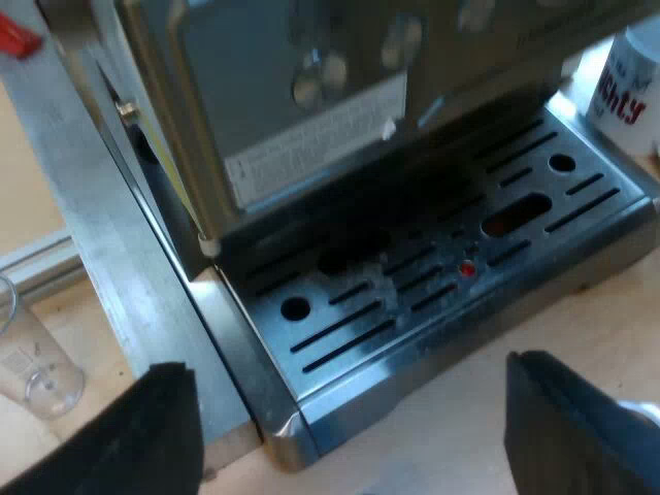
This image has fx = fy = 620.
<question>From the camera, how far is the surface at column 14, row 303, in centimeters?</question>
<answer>34</answer>
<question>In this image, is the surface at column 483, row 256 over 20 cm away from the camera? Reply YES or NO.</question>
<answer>YES</answer>
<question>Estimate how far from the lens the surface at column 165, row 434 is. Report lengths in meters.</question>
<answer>0.10</answer>
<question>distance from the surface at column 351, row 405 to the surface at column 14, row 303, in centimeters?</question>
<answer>20</answer>
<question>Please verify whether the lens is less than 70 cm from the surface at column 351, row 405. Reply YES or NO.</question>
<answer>YES</answer>
